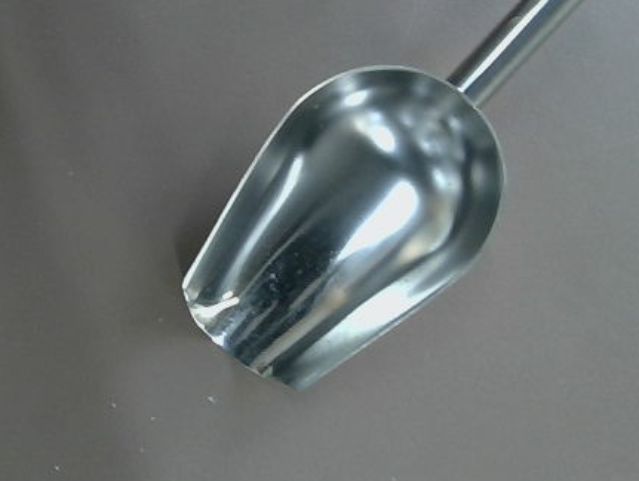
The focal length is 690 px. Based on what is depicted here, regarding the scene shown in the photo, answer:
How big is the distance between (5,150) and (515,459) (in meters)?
0.273

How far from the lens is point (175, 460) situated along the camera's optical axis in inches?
12.12

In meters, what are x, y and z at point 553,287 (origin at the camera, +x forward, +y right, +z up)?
(0.332, 0.109, -0.022)

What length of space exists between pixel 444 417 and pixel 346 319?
73 millimetres

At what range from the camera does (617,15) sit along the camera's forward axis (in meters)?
0.333

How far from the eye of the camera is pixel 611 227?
33.6 centimetres

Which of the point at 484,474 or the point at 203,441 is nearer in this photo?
the point at 203,441

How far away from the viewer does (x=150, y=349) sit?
0.305 metres

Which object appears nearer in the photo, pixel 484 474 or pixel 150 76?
pixel 150 76

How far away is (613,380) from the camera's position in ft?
1.108

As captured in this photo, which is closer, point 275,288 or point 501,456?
point 275,288

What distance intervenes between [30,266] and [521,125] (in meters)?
0.234

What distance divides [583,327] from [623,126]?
0.096 m

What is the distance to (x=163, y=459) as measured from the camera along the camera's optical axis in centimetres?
30.7

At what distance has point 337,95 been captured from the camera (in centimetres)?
27.4

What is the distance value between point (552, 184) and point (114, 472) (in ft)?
0.789

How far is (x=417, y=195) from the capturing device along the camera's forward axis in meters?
0.290

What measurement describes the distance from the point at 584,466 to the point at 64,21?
0.316 metres

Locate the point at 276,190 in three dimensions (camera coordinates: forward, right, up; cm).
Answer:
(28.0, -1.8, 2.0)

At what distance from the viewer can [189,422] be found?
0.308 metres

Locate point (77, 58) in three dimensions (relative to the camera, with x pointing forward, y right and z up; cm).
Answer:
(29.6, -10.7, 8.1)
